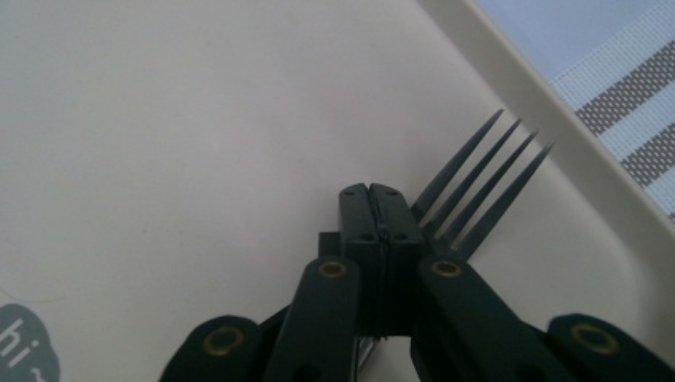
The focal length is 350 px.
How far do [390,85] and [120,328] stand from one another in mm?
120

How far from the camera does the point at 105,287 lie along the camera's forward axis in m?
0.111

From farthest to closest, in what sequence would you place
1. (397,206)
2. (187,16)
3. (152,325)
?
(187,16)
(152,325)
(397,206)

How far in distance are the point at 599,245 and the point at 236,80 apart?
0.133m

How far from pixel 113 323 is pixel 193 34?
0.340 feet

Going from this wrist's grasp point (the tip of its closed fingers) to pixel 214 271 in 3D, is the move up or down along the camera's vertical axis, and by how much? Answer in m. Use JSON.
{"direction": "down", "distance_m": 0.020}

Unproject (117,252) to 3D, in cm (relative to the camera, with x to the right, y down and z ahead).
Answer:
(-7.3, 2.0, 11.3)

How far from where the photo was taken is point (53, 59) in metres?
0.127

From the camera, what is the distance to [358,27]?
126 millimetres

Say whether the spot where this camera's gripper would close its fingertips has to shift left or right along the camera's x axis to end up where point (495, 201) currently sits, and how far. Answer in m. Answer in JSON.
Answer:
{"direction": "right", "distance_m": 0.043}

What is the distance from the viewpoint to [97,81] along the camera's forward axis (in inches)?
4.91

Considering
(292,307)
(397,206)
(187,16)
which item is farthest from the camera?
(187,16)

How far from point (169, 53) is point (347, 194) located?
0.084 metres

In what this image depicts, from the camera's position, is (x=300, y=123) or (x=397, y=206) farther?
(x=300, y=123)

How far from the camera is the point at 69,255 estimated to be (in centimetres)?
11.3

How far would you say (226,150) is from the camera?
0.391 ft

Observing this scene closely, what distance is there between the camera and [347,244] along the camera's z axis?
0.251 ft

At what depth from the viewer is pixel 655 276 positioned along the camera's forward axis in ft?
0.341

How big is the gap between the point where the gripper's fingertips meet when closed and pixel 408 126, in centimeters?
3.3

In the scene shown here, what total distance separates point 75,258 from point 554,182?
0.160m

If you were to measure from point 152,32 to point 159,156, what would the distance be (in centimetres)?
4.9

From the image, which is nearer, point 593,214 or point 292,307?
point 292,307

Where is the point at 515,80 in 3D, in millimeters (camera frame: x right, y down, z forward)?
(58, -36, 113)

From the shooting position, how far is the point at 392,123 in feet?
0.391

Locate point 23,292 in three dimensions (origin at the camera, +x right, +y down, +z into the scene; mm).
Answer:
(-102, 33, 111)

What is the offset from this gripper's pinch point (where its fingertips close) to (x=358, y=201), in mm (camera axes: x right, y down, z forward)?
(-3, -4, -22)

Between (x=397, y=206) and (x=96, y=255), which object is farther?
(x=96, y=255)
